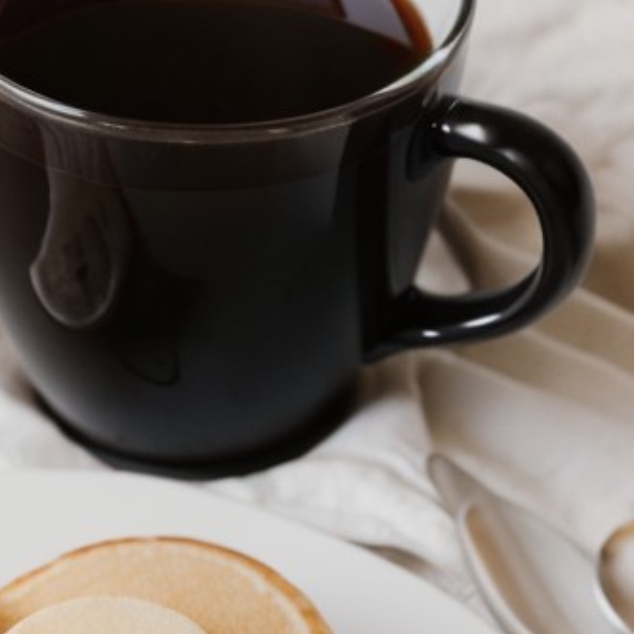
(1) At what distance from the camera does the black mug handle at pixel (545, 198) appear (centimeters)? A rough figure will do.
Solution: Roughly 55 centimeters.
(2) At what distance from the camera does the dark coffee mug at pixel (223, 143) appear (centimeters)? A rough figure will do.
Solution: Roughly 54 centimeters.
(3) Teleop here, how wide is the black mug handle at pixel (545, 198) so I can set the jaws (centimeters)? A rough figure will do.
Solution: Somewhere near 3 centimeters.
